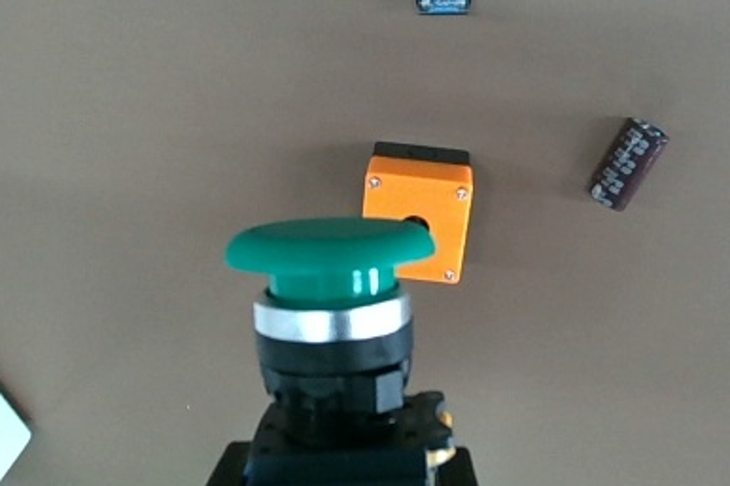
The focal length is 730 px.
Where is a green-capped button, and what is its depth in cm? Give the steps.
Location: (341, 261)
Endpoints: (227, 262), (411, 262)
Apparent size = 411 - 227 = 184 px
True size ≈ 3.5 cm
Distance = focal length · true size / apparent size = 730 · 3.5 / 184 = 13.9 cm
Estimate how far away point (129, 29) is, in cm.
51.3
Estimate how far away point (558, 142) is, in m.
0.532
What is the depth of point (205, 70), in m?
0.523
